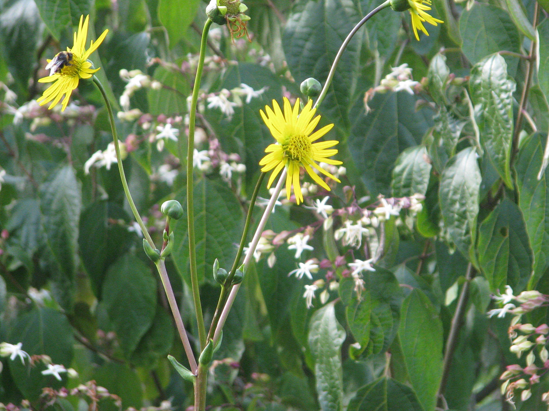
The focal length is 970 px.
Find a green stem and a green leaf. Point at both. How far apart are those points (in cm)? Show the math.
Green stem: at (190, 189), depth ≈ 57.8 cm
Green leaf: at (548, 200), depth ≈ 80.2 cm
Offset in the image plane ≈ 27.9 cm
Depth offset = 80.2 - 57.8 = 22.4 cm
Total distance = √(offset in the image plane² + depth offset²) = √(27.9² + 22.4²) = 35.8 cm
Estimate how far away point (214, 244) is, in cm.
93.5
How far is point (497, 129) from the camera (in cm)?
77.4
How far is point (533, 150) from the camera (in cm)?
83.4
